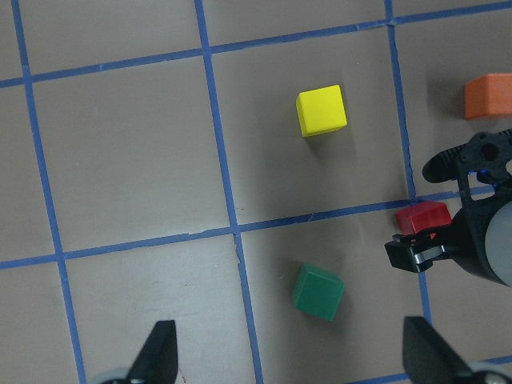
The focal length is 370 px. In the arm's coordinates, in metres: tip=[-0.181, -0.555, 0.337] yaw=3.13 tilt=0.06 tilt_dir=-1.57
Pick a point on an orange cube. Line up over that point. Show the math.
Orange cube: at (488, 94)
Where the gripper would land: (268, 225)
Gap right in the image ≈ 0.266 m
Gap up in the image ≈ 0.163 m
Image right, in the arm's axes = (cos(yaw), sin(yaw)) = (cos(3.13), sin(3.13)) = (-1.000, 0.012)
Image up, in the arm's axes = (-sin(yaw), cos(yaw)) = (-0.012, -1.000)
Move = gap right · image right + gap up · image up = 0.266 · (-1.000, 0.012) + 0.163 · (-0.012, -1.000) = (-0.268, -0.160) m
Target = tip + move = (-0.181, -0.555) + (-0.268, -0.160) = (-0.449, -0.715) m
Distance to move = √((-0.268)² + (-0.160)²) = 0.312 m
Lined up already (within 0.02 m)? 0.312 ≥ 0.02, so no
